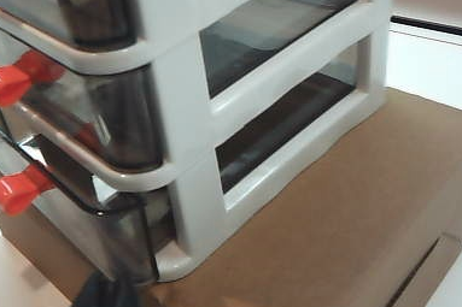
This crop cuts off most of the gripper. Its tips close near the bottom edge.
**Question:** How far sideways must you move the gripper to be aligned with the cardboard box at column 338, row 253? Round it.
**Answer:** Right: 8 centimetres.

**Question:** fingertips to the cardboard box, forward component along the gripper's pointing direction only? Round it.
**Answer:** 9 centimetres.

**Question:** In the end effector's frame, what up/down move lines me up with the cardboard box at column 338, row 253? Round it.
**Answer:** Down: 9 centimetres.

